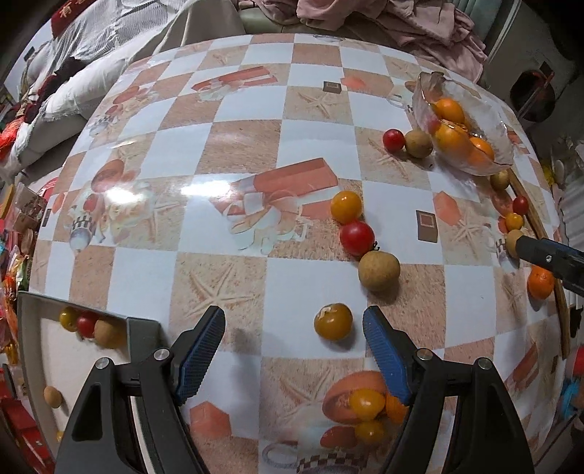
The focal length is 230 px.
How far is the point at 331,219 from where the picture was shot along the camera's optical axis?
0.153 metres

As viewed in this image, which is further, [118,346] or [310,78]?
[310,78]

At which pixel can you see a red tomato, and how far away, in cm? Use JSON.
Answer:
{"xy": [357, 233], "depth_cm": 13.2}

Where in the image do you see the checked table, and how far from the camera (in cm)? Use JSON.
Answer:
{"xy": [241, 146], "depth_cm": 17.0}

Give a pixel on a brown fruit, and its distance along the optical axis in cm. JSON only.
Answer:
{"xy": [379, 271], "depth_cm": 12.1}

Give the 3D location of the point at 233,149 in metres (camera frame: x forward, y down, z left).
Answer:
(0.170, -0.083, 0.051)

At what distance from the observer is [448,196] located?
0.162 meters

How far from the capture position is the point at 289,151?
16.9 centimetres

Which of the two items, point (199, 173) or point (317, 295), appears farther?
point (199, 173)

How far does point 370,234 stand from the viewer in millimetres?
132

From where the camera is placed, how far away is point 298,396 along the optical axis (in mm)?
120

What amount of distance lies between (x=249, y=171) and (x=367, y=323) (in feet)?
0.438

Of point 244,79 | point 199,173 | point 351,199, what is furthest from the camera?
point 244,79

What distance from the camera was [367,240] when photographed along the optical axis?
0.432ft

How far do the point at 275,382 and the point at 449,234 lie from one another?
171 millimetres

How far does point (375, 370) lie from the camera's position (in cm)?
12.5

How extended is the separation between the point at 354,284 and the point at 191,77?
31.0 cm

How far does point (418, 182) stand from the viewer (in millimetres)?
164

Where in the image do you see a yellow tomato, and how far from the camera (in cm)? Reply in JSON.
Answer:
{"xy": [333, 322], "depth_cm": 11.8}

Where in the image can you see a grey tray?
(33, 350)

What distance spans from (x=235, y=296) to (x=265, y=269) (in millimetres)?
26

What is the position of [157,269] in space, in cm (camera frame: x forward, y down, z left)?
(14.1, 1.5, 9.9)
